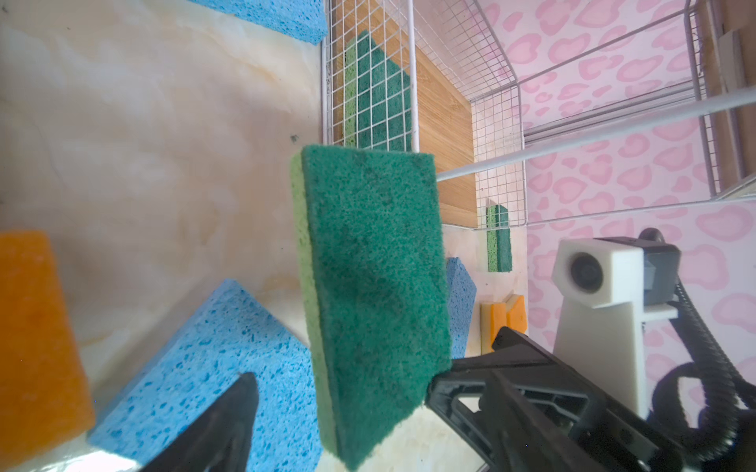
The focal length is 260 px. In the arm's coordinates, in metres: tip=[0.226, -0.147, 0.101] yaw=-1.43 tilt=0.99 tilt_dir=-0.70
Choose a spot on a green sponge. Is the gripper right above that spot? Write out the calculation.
Green sponge: at (366, 195)
Where the gripper would land: (344, 380)
Error right in the picture ~ 0.006 m
Error up in the picture ~ 0.068 m
Picture right, in the arm's axes = (cos(yaw), sin(yaw)) = (cos(-1.43), sin(-1.43)) = (0.140, -0.990)
Picture up, in the arm's axes = (-sin(yaw), cos(yaw)) = (0.990, 0.140)
Move = error right * picture right + error up * picture up = 0.006 * (0.140, -0.990) + 0.068 * (0.990, 0.140) = (0.068, 0.004) m
Target = tip + move = (0.226, -0.147) + (0.068, 0.004) = (0.294, -0.143) m
Length of the move = sqrt(0.068**2 + 0.004**2) = 0.068 m
Lined up (within 0.02 m)? 0.068 >= 0.02, so no
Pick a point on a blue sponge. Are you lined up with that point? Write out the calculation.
Blue sponge: at (232, 340)
Where the gripper would land: (344, 380)
Error right in the picture ~ -0.011 m
Error up in the picture ~ 0.006 m
Picture right, in the arm's axes = (cos(yaw), sin(yaw)) = (cos(-1.43), sin(-1.43)) = (0.140, -0.990)
Picture up, in the arm's axes = (-sin(yaw), cos(yaw)) = (0.990, 0.140)
Move = error right * picture right + error up * picture up = -0.011 * (0.140, -0.990) + 0.006 * (0.990, 0.140) = (0.004, 0.012) m
Target = tip + move = (0.226, -0.147) + (0.004, 0.012) = (0.230, -0.135) m
Length of the move = sqrt(0.004**2 + 0.012**2) = 0.013 m
Lined up (within 0.02 m)? 0.013 < 0.02, so yes
